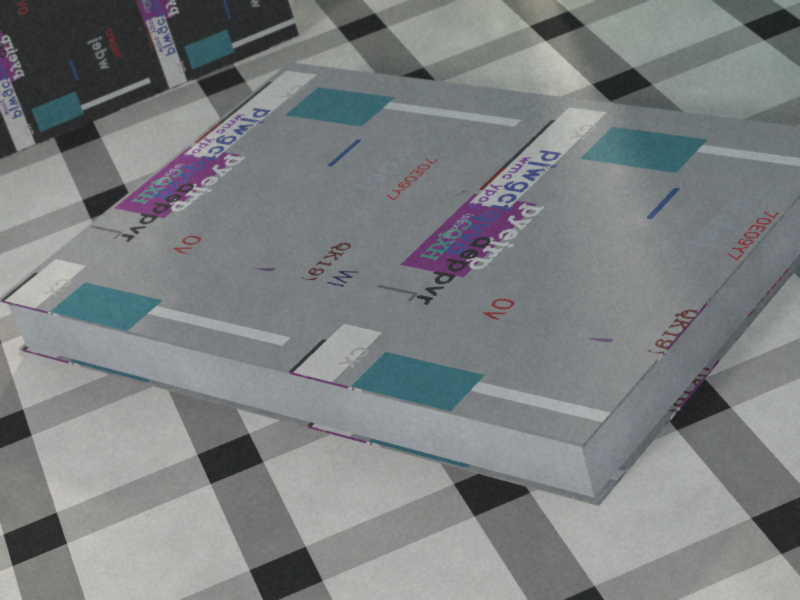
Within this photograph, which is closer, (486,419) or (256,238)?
(486,419)

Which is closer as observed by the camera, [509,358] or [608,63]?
[509,358]

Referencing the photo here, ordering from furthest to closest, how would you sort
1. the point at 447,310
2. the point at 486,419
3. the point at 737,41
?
the point at 737,41
the point at 447,310
the point at 486,419

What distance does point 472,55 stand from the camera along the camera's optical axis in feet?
2.465

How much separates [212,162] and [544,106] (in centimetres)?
11.3

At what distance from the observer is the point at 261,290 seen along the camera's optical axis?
0.613m

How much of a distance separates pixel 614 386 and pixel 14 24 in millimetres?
323

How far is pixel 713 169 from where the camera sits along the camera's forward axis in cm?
60.6

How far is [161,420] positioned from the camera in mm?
607

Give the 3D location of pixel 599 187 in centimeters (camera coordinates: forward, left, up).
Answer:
(61.4, -5.9, 3.4)

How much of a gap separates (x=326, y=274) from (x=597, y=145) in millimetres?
95

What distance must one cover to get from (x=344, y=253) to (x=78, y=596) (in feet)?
0.445

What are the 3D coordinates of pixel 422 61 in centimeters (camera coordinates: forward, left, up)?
(75.7, -0.8, 8.8)

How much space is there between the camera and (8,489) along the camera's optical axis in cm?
59.7

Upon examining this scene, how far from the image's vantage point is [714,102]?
680 mm

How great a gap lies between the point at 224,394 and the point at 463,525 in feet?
0.339

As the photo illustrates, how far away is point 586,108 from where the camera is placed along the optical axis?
65.5 cm

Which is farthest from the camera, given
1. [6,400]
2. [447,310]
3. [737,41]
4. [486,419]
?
[737,41]

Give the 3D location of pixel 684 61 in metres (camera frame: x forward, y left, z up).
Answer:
(0.708, -0.098, 0.082)

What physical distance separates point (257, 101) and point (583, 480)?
0.244 metres

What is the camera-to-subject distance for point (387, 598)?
51.6 centimetres

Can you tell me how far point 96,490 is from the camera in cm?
58.6
